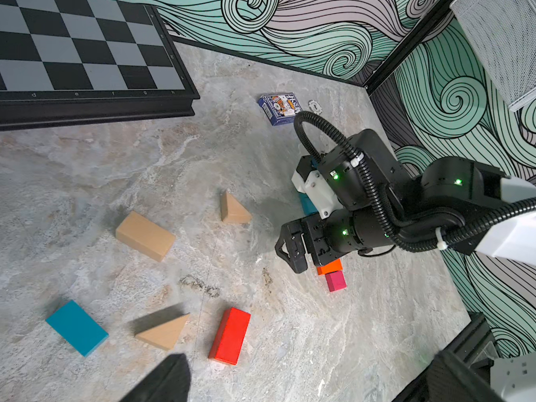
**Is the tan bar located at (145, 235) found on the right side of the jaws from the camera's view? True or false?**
false

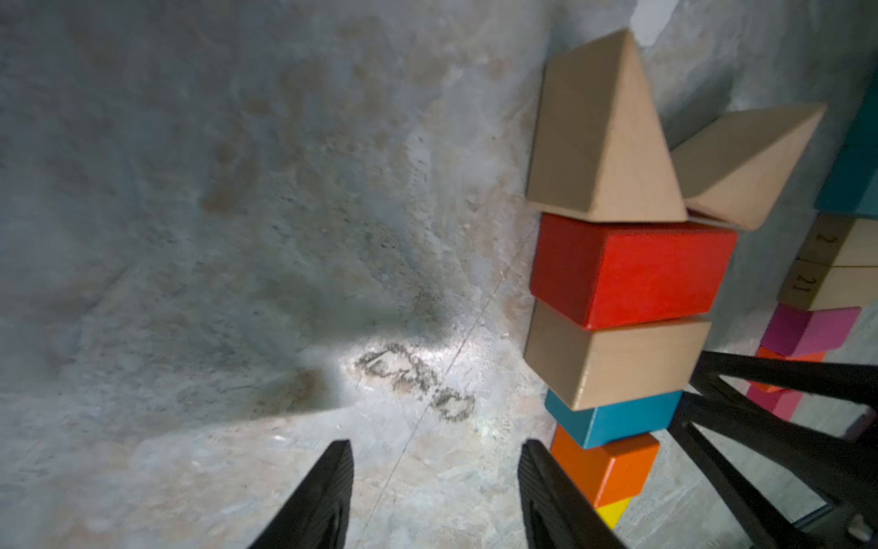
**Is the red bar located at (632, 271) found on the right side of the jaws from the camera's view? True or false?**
true

